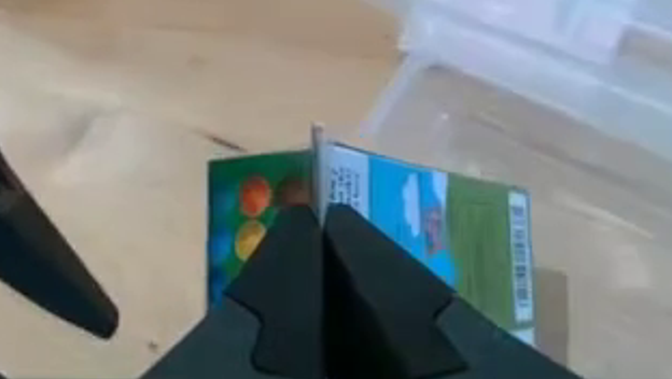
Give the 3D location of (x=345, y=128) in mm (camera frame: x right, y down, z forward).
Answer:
(3, -25, 284)

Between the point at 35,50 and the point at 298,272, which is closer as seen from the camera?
the point at 298,272

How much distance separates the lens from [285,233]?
0.296 ft

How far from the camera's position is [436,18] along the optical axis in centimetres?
28.3

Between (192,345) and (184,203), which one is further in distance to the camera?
(184,203)

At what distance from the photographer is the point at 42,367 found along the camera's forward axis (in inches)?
11.78

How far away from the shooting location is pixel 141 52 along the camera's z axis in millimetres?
349

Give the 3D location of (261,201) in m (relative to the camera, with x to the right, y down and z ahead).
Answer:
(-0.014, 0.002, 0.126)

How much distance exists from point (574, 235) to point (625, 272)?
0.018m

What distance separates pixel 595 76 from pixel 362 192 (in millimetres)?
153

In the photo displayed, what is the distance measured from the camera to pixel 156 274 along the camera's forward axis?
294 millimetres

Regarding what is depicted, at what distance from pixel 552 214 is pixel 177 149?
163 mm

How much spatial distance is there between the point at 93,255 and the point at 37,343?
0.148 ft

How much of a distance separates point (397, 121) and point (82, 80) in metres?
0.182

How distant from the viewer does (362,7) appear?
304 millimetres

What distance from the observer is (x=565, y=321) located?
0.228m

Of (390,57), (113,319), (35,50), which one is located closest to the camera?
(113,319)

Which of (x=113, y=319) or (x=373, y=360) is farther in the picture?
(x=113, y=319)

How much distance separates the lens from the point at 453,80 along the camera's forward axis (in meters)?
0.273

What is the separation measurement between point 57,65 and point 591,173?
0.280m

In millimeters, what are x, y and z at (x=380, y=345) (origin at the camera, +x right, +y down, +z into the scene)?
(4, 15, 72)

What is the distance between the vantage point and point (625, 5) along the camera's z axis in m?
0.255

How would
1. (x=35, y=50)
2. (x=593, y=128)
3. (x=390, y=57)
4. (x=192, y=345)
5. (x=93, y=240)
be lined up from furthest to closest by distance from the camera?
1. (x=35, y=50)
2. (x=93, y=240)
3. (x=390, y=57)
4. (x=593, y=128)
5. (x=192, y=345)
